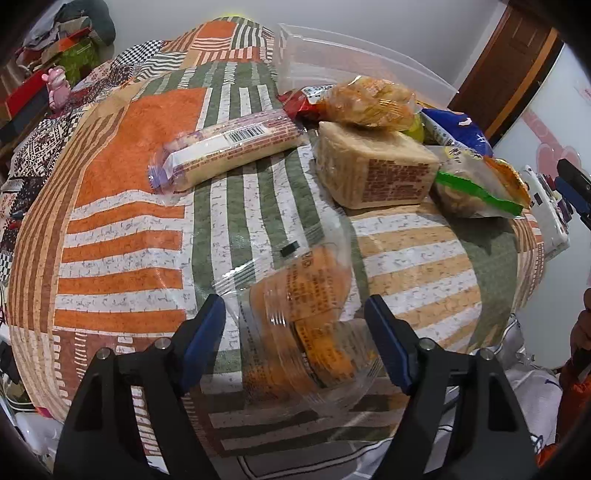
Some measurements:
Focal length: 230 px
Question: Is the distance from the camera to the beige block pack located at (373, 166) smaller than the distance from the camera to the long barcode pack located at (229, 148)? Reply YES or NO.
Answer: YES

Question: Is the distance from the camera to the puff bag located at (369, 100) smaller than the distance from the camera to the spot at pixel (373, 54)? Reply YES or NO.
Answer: YES

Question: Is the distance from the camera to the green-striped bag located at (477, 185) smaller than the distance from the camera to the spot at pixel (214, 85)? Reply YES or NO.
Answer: YES

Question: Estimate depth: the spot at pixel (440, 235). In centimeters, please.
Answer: 13.7 centimeters, roughly.

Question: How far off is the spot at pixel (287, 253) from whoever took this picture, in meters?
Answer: It's about 0.126 meters away.

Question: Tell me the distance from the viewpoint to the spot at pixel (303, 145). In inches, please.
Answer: It's 6.8 inches away.

